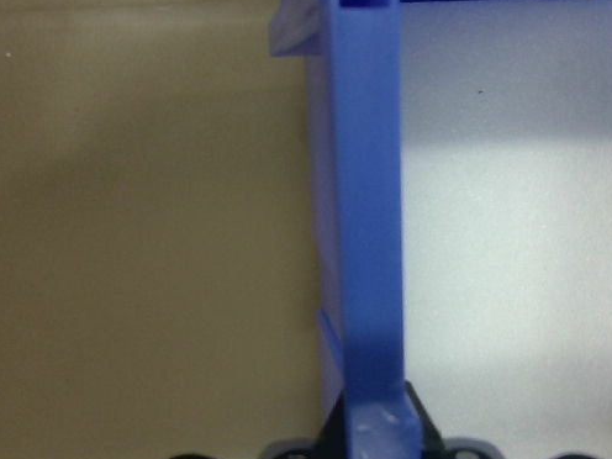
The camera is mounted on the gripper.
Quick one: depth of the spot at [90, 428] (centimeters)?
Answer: 31.8
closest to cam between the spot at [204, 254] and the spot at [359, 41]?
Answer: spot at [359, 41]
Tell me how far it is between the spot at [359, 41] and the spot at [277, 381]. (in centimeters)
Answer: 24.8
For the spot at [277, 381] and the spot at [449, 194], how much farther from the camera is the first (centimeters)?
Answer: 4.5
